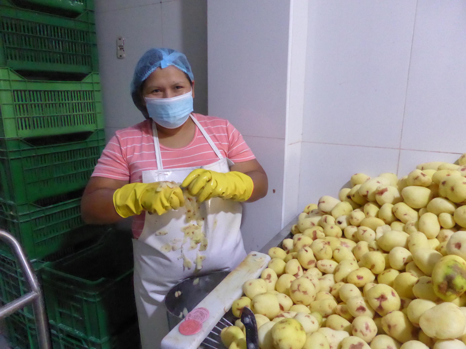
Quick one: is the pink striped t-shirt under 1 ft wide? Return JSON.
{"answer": false}
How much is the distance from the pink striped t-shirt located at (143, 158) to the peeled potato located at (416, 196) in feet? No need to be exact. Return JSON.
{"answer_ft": 3}
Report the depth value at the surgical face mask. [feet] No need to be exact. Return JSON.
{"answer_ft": 4}
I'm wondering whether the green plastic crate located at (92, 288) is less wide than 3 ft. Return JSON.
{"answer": true}
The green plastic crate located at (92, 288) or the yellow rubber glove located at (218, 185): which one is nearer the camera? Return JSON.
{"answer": "yellow rubber glove"}
